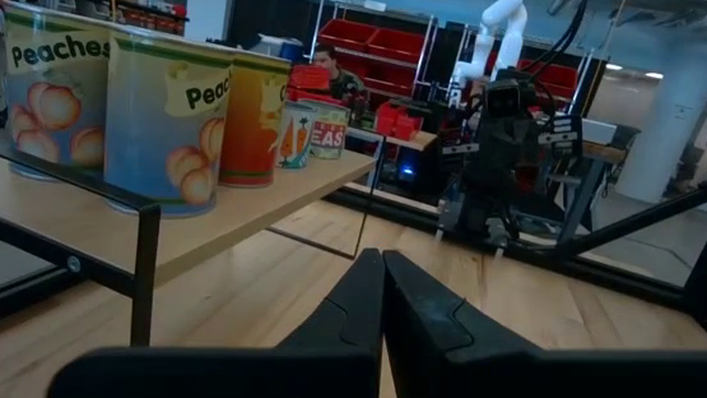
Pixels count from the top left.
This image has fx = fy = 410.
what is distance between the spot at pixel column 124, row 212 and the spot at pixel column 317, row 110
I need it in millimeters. 262 mm
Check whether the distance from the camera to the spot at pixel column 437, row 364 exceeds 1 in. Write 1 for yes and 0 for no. 1
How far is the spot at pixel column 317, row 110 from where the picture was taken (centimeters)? 45.4 cm
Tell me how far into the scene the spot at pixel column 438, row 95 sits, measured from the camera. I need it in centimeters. 454.4 cm
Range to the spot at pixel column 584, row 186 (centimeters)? 223.7 cm
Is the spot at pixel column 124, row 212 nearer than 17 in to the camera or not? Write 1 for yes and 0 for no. 1
